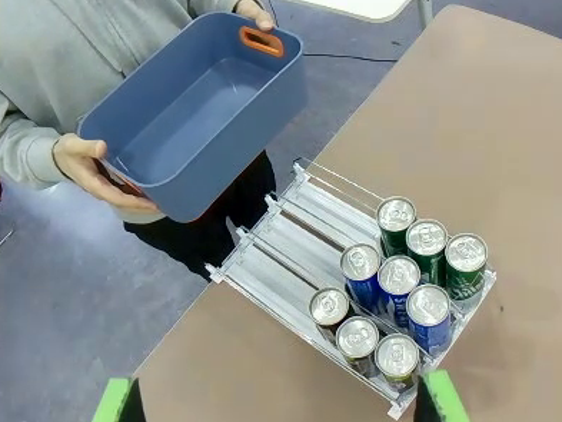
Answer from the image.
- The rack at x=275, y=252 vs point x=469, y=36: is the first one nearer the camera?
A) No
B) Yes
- B
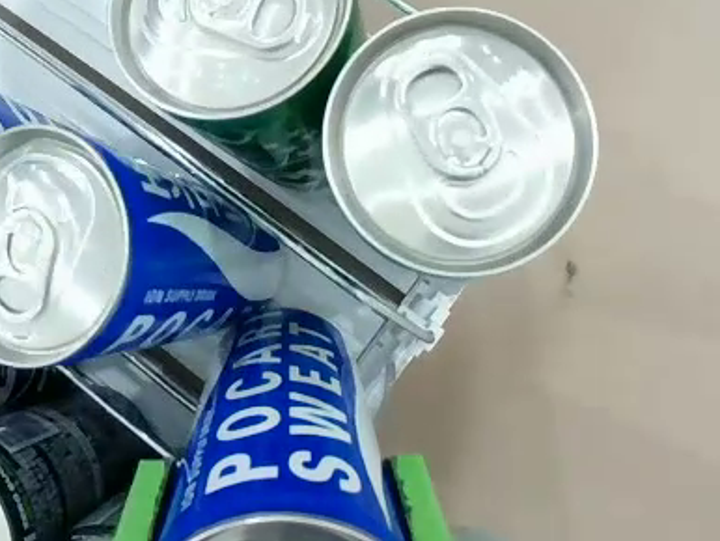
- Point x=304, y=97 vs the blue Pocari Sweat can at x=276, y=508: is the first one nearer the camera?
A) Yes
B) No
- B
